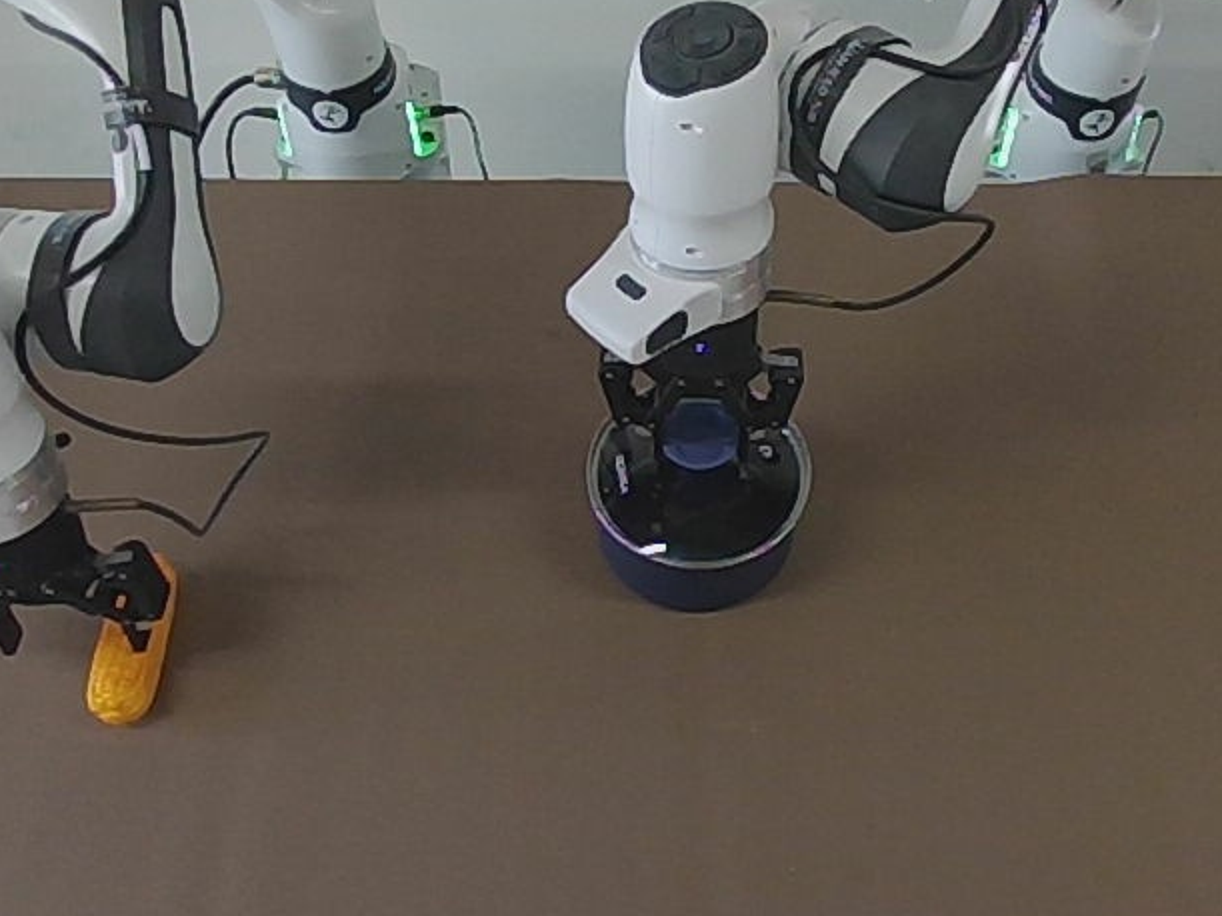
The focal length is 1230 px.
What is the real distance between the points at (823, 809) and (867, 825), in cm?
3.2
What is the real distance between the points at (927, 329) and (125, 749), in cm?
74.9
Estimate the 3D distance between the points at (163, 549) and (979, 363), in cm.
71.6
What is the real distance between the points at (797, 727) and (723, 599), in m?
0.111
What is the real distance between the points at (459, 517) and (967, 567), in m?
0.416
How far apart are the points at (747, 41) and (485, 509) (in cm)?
50.4
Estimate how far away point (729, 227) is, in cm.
69.7
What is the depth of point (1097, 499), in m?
1.030
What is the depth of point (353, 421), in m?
1.068
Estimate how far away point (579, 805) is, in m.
0.872
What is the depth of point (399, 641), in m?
0.945
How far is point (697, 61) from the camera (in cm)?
63.9
